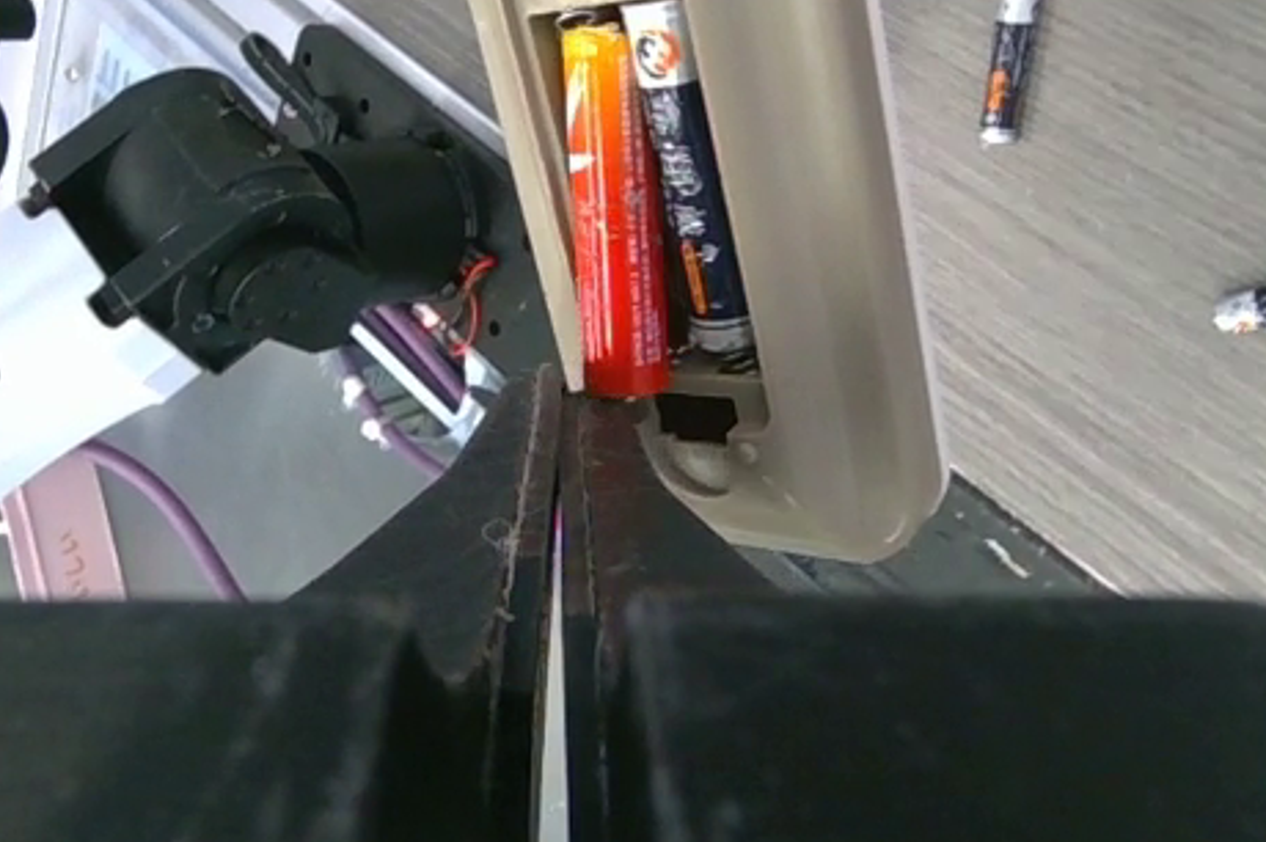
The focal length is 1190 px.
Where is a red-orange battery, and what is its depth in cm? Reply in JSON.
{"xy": [612, 169], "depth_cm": 13.2}
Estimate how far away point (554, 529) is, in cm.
9.8
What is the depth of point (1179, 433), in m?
0.310
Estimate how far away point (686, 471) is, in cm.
14.7
